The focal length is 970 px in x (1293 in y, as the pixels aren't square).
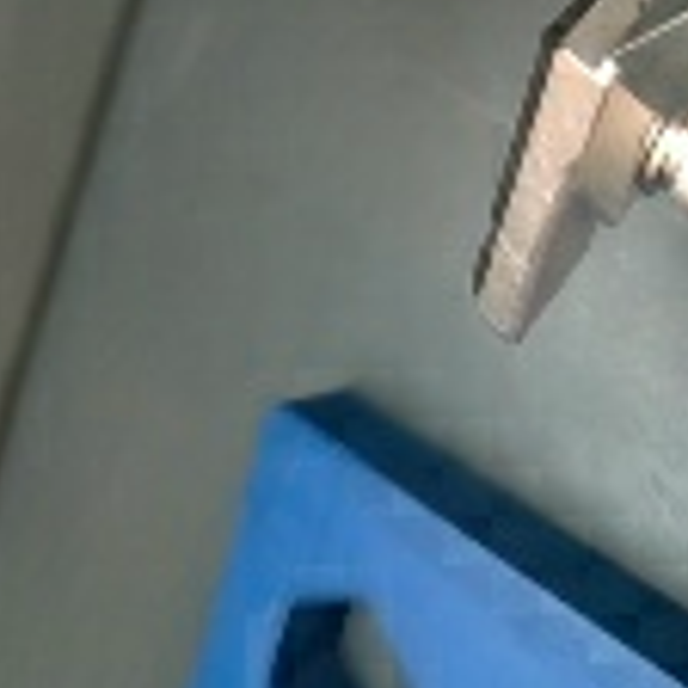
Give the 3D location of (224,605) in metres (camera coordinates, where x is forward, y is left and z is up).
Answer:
(0.281, 0.035, -0.056)

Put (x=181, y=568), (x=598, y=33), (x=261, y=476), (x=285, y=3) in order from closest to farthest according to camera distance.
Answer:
(x=598, y=33), (x=261, y=476), (x=285, y=3), (x=181, y=568)

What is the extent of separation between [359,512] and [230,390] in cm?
8.8

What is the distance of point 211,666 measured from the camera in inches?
11.13

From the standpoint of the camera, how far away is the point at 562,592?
0.245 metres

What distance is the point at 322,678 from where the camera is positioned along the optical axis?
0.300 meters

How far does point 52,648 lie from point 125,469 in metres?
0.065

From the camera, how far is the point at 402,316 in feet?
1.012

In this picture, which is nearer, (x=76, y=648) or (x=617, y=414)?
(x=617, y=414)

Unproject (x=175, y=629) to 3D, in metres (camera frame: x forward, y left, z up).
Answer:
(0.348, 0.061, -0.076)

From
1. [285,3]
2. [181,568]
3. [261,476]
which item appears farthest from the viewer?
[181,568]

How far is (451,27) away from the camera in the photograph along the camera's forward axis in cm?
29.9

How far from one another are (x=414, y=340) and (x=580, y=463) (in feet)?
0.183

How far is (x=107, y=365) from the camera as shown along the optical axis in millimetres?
357

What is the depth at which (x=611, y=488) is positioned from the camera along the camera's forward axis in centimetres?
28.4

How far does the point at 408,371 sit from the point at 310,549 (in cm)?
6.1

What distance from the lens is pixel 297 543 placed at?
10.62 inches

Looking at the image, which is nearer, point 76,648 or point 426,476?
point 426,476

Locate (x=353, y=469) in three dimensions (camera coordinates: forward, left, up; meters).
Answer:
(0.263, -0.002, -0.025)

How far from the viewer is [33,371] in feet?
1.223

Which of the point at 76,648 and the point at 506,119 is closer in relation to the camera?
the point at 506,119

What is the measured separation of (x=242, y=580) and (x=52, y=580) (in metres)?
0.127
